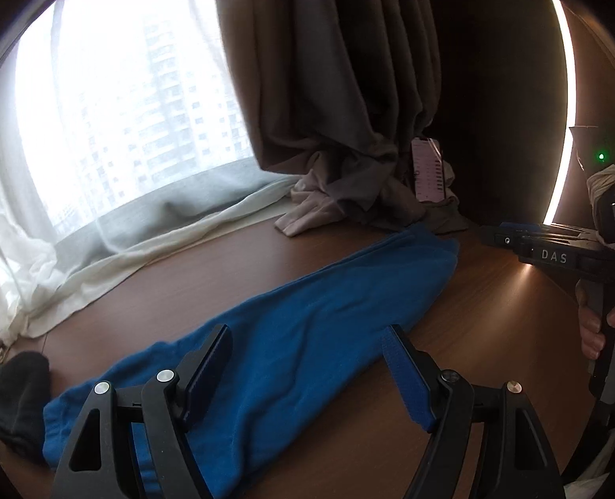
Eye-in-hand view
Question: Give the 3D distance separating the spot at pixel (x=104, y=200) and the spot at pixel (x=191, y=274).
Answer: Roughly 281 mm.

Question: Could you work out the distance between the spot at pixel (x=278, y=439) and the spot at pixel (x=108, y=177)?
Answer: Roughly 529 mm.

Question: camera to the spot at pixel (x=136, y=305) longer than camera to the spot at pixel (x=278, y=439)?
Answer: Yes.

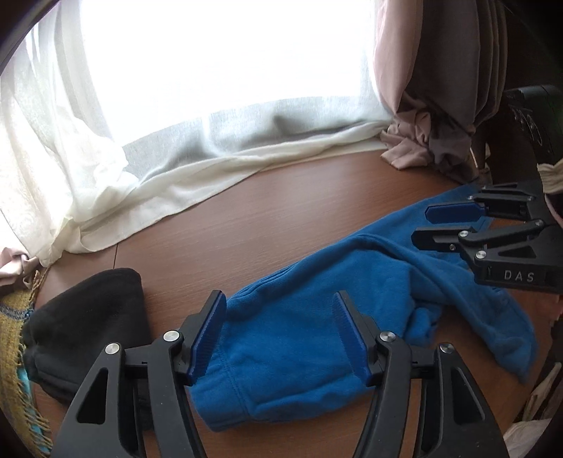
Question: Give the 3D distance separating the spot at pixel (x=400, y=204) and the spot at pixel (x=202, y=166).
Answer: Roughly 381 mm.

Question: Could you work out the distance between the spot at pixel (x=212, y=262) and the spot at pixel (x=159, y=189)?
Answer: Roughly 218 mm.

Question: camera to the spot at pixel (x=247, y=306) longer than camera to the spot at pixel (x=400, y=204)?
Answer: No.

